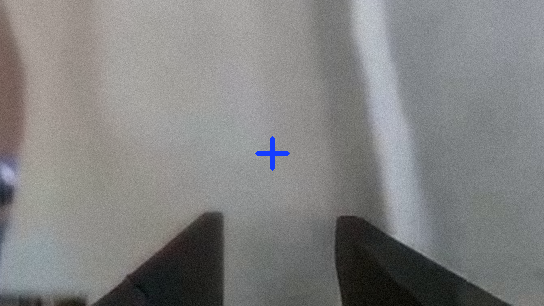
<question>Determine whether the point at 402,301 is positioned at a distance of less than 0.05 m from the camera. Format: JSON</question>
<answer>{"estimate": false}</answer>
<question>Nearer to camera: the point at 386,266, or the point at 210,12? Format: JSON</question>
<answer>{"estimate": "point at 386,266"}</answer>
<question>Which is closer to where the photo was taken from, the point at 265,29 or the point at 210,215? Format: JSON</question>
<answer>{"estimate": "point at 210,215"}</answer>
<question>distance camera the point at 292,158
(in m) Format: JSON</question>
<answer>{"estimate_m": 0.125}</answer>
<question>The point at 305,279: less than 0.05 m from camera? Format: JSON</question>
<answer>{"estimate": false}</answer>
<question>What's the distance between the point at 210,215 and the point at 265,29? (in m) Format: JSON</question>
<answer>{"estimate_m": 0.052}</answer>
